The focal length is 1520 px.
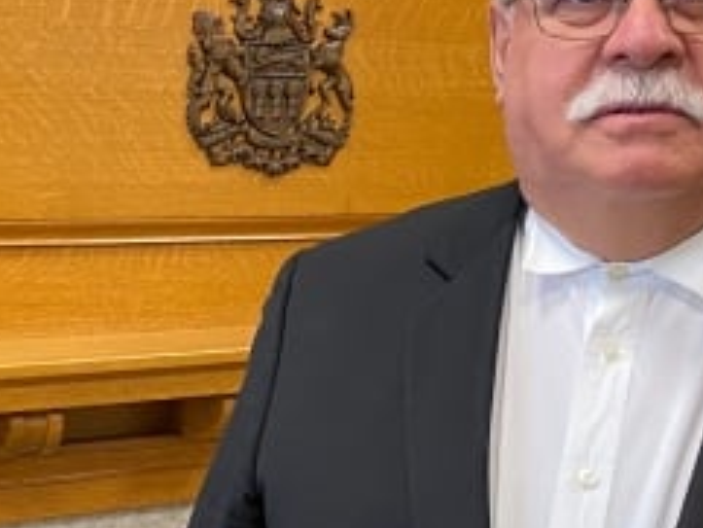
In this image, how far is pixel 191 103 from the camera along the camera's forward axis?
198 centimetres

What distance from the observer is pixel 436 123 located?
2200 millimetres

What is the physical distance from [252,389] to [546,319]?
25 cm

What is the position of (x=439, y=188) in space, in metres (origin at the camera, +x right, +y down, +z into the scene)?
(0.13, -0.11, 2.22)

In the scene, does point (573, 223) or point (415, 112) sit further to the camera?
point (415, 112)

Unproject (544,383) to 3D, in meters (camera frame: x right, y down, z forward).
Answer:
(0.14, 0.09, 1.12)

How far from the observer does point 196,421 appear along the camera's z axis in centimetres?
201

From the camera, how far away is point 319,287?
1.22 meters

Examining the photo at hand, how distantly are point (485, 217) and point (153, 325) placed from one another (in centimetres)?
89

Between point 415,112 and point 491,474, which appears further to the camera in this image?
point 415,112

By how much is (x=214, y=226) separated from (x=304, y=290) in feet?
2.67

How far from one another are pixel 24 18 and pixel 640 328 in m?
1.01

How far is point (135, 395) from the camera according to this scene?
1858 mm

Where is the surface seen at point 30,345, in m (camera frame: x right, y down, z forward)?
(-0.39, 0.10, 1.84)

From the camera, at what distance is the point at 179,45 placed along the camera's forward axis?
196 centimetres

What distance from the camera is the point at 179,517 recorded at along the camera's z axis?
206 cm

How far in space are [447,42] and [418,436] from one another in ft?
3.90

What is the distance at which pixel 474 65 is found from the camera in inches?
87.9

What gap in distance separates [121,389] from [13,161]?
0.31m

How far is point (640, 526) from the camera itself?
1068 mm
